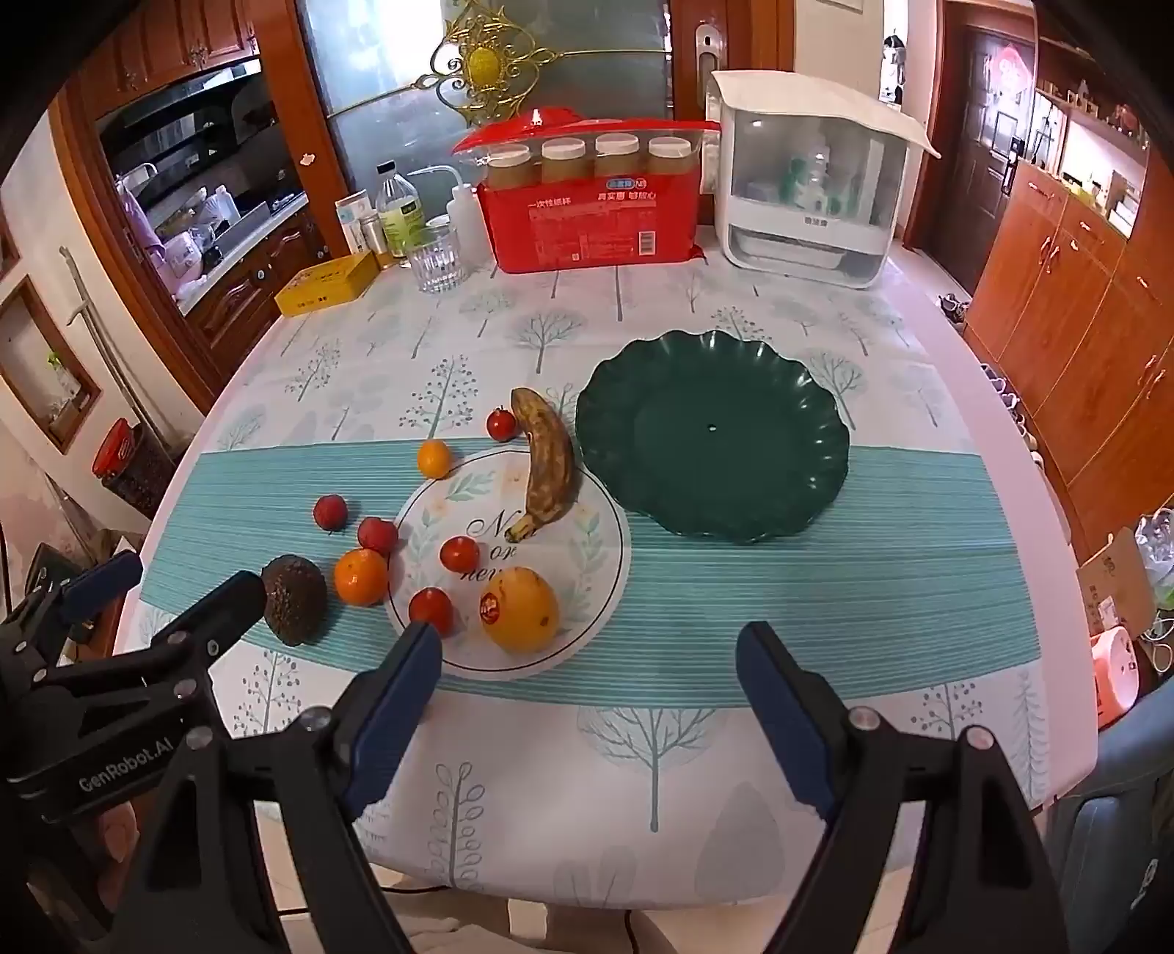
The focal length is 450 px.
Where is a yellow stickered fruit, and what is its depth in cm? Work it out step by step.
Pixel: (519, 604)
Opposite edges: (519, 567), (519, 652)
Apparent size = 652 - 567 = 85 px
Real size ≈ 5.5 cm
Distance from the camera = focal length · real size / apparent size = 450 · 5.5 / 85 = 29.1 cm
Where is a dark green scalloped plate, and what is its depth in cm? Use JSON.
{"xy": [711, 435], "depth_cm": 37.9}
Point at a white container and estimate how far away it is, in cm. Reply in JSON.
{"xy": [813, 153], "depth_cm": 38.4}
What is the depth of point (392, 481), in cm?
39.3
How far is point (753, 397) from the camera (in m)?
0.399
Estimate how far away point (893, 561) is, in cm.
30.5
